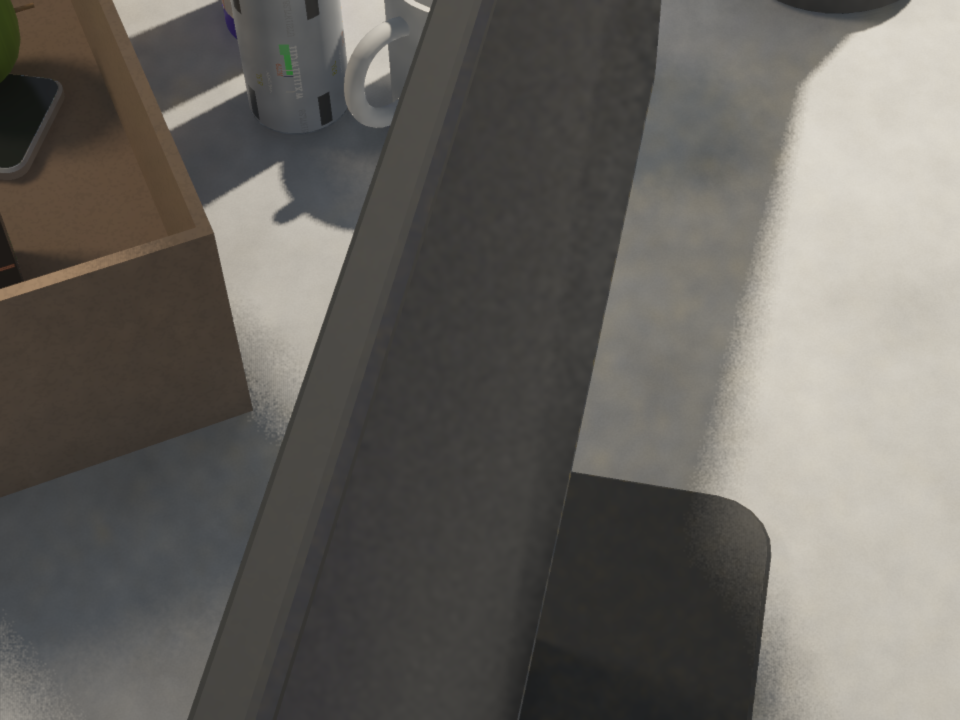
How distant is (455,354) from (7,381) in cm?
41.4

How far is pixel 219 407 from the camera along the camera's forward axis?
73.9 centimetres

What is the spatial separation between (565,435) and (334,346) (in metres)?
0.336

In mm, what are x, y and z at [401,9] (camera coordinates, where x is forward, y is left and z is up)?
(790, 37, 166)

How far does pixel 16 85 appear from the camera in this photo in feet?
2.845

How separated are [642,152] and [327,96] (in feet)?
0.531

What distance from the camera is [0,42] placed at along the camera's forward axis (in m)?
0.827

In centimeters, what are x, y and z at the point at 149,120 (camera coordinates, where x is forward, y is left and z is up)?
(69.8, 13.9, 10.0)

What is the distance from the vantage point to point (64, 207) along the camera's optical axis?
825 millimetres

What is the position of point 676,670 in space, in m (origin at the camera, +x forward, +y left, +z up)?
(0.657, -0.078, -0.123)

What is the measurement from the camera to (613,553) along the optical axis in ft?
2.265

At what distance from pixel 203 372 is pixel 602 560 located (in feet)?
0.619

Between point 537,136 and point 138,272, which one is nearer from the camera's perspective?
point 537,136

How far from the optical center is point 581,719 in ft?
2.118

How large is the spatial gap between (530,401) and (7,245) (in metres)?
0.366

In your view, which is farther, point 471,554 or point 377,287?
point 471,554

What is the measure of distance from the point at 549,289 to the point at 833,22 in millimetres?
516

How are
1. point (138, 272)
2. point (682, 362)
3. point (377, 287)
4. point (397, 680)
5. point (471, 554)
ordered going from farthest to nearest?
point (682, 362)
point (138, 272)
point (471, 554)
point (397, 680)
point (377, 287)

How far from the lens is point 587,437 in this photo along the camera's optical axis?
2.422 ft

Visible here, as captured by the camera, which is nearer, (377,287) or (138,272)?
(377,287)

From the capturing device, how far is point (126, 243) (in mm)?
810

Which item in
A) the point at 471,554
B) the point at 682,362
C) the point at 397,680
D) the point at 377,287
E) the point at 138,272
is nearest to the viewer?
the point at 377,287

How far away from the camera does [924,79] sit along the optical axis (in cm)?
87.2
